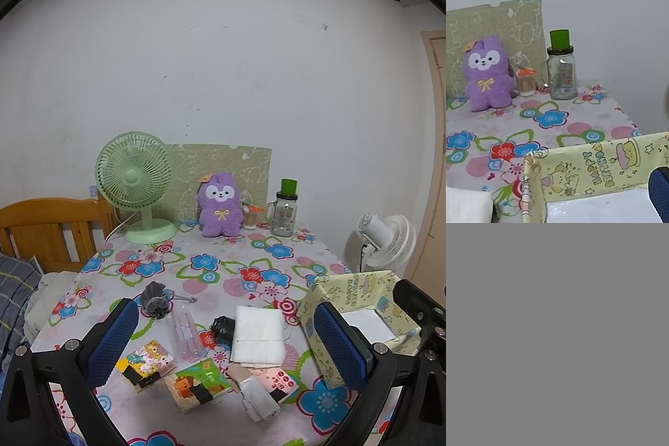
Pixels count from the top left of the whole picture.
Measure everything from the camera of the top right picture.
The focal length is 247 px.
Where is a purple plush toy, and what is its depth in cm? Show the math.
Pixel: (486, 74)
Edges: (465, 80), (511, 67)
Size in pixels = √((511 − 465)² + (80 − 67)²) = 48 px
Physical size ≈ 13.8 cm
Depth = focal length × physical size / size in pixels = 247 × 13.8 / 48 = 71.0 cm
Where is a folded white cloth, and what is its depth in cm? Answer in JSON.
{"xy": [465, 218], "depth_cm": 26.5}
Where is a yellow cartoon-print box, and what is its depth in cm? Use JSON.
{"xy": [620, 208], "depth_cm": 30.1}
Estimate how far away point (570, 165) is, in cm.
30.4
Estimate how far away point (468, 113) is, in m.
0.669
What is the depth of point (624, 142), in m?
0.301
